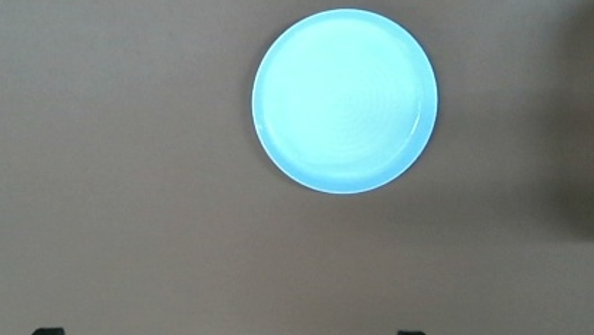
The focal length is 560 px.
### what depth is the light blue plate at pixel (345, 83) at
Roughly 570 mm.

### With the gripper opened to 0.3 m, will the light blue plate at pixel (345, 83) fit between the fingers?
yes

